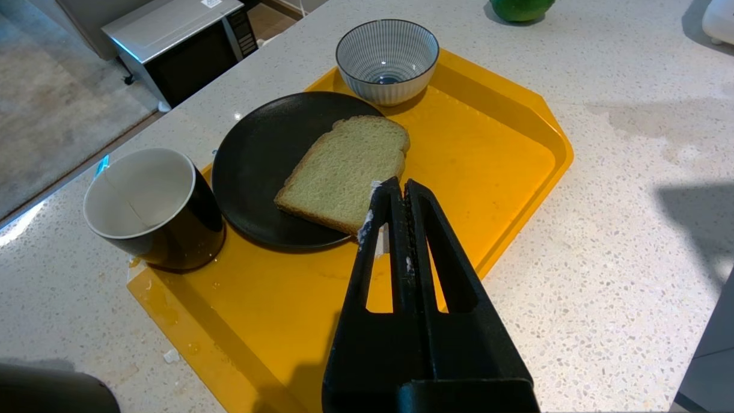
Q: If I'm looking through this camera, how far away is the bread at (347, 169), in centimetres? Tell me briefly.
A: Measured from the camera, the bread at (347, 169) is 38.3 cm away.
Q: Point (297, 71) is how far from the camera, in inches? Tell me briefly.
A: The z-distance from the camera to point (297, 71) is 20.4 in.
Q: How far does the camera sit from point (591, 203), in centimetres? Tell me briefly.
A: Measured from the camera, point (591, 203) is 38.7 cm away.
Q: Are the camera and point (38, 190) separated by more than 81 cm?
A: yes
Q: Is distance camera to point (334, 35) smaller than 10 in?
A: no
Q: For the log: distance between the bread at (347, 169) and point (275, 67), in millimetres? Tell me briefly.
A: The bread at (347, 169) and point (275, 67) are 230 mm apart.
